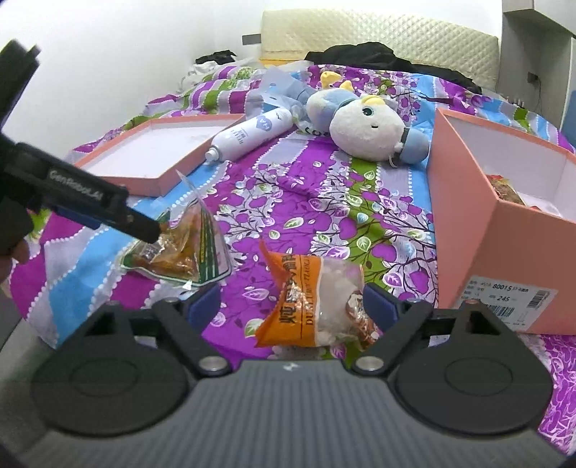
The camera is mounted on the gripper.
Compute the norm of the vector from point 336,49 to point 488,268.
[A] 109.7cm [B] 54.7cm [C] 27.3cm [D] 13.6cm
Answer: A
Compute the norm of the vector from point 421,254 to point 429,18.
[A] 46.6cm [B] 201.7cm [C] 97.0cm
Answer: B
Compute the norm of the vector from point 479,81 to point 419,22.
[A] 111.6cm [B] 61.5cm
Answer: B
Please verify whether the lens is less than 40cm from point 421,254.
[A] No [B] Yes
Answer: B
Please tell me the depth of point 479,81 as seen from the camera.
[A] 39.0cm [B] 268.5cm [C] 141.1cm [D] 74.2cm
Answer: C
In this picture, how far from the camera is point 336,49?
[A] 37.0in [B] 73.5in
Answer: A
